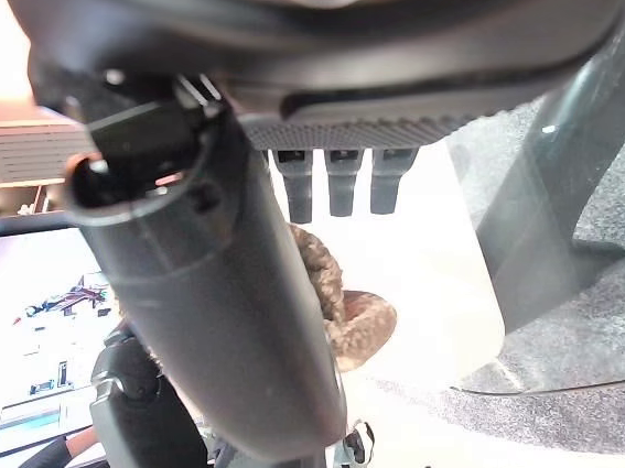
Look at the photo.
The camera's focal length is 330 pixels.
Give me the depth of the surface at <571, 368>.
~25.1 cm
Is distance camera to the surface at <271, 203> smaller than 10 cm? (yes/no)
yes
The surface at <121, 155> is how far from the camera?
~5.3 cm
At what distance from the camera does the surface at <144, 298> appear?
~5.7 cm
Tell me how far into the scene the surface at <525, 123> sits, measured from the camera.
~24.7 cm
